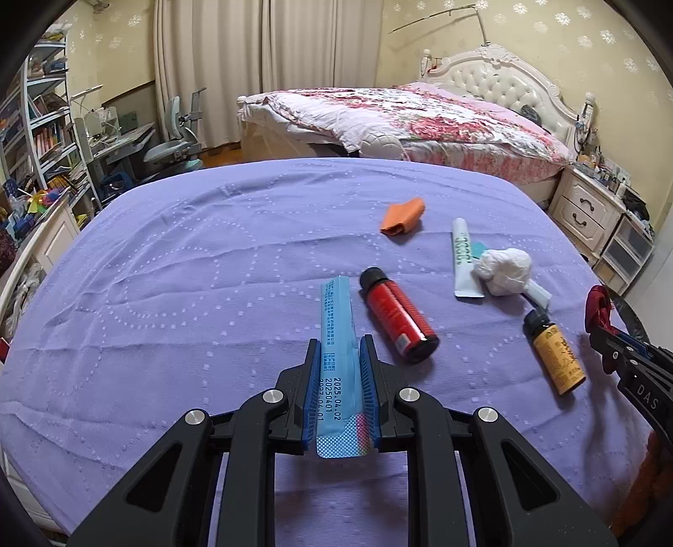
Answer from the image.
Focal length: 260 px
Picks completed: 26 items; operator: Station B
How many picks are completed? 26 items
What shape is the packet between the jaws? It is a long, narrow, flat strip.
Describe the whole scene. A black gripper reaches over a table with a purple cloth, with a light blue packet between its jaws. A red bottle, a yellow bottle, a tube and some crumpled items lie nearby. Behind the table are a bed with floral bedding, a nightstand, curtains, a desk chair and a full bookshelf.
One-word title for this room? Bedroom
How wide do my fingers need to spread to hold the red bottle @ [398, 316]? 2.4 cm
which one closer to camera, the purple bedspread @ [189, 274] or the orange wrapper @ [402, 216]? the purple bedspread
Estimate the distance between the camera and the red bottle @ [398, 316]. 14.8 cm
